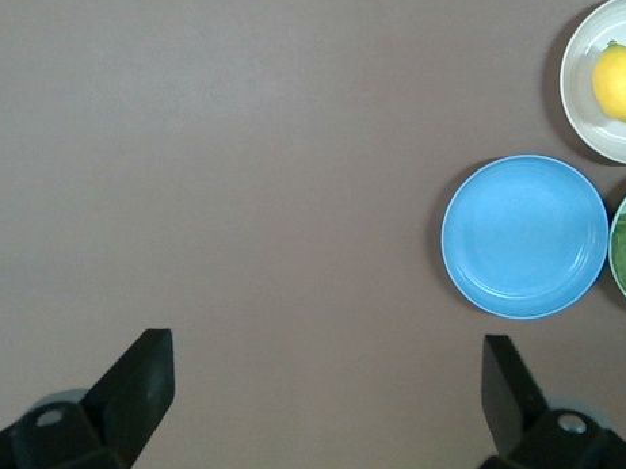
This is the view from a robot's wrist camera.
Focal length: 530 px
Question: Claim one: the empty blue plate at column 525, row 236 is longer than the yellow lemon. Claim two: the empty blue plate at column 525, row 236 is shorter than the yellow lemon. Which one can be rejected, claim two or claim one?
Answer: claim two

Question: Is the right half of the image free of the yellow lemon?
Answer: no

